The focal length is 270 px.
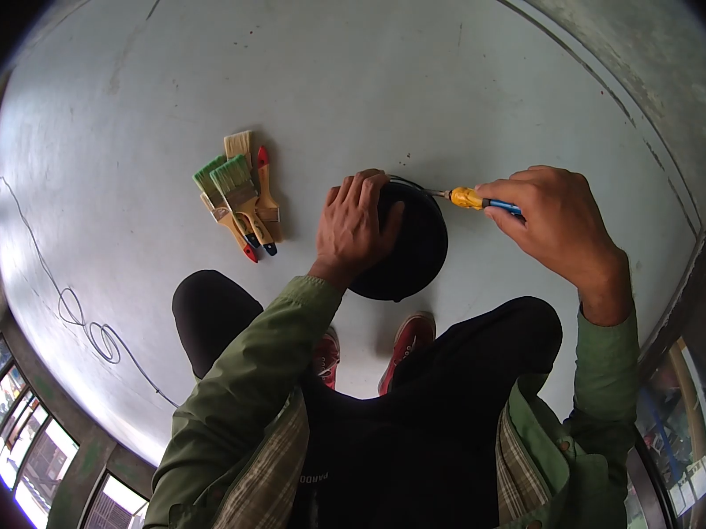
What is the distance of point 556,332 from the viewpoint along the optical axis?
1.044 feet

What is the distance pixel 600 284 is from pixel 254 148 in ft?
2.022

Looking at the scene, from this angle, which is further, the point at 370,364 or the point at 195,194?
the point at 370,364

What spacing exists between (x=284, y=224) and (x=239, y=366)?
1.253 ft

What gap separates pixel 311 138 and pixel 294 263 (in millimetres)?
280

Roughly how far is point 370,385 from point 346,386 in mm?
76

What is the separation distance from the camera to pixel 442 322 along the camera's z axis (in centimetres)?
64.6

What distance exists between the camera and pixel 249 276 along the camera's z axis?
66.2 centimetres

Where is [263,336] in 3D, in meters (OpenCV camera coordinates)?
(-0.103, 0.080, 0.291)

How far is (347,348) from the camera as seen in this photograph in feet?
2.338

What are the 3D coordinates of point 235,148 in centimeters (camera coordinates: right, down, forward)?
(-25.8, -25.5, 51.8)

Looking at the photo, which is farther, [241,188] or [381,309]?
[381,309]

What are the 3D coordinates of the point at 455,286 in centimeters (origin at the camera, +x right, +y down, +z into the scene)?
(24.3, 5.2, 61.3)

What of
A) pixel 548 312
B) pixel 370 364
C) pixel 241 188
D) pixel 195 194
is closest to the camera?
pixel 548 312

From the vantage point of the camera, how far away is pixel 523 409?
0.209m

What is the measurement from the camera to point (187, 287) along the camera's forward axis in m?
0.384

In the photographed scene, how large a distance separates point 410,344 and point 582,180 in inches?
21.06

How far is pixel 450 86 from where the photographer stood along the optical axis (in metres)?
0.440

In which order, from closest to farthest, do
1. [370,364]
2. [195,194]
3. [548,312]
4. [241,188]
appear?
1. [548,312]
2. [241,188]
3. [195,194]
4. [370,364]

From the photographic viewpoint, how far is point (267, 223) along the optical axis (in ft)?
1.926

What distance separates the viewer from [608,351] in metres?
0.157

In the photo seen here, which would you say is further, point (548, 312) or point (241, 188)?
point (241, 188)

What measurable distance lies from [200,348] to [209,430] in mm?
220
